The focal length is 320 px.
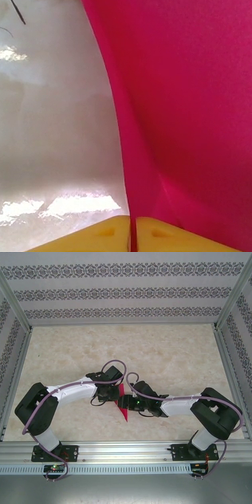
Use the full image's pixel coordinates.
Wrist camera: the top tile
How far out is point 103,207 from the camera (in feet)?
0.410

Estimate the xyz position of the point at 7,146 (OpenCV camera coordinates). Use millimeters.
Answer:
(-42, 7, 112)

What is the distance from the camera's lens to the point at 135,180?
11.3 centimetres

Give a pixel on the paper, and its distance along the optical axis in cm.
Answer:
(224, 82), 9.1 cm

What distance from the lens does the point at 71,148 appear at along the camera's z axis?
116 mm

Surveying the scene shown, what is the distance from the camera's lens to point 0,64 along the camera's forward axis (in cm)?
10.5

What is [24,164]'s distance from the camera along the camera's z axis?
0.377 ft

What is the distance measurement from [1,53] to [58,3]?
0.083 ft

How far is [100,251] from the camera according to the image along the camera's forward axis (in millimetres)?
71

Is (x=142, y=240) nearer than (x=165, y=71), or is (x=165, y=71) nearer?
(x=142, y=240)

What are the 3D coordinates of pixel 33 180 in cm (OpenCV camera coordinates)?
(-3.4, 2.0, 11.7)

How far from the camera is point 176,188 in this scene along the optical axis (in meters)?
0.117

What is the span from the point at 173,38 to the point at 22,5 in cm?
5.0

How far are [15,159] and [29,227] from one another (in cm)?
2.8

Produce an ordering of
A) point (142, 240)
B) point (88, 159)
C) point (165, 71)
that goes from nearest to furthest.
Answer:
point (142, 240)
point (165, 71)
point (88, 159)

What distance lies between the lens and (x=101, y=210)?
0.125 meters

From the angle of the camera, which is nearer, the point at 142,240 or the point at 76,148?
the point at 142,240
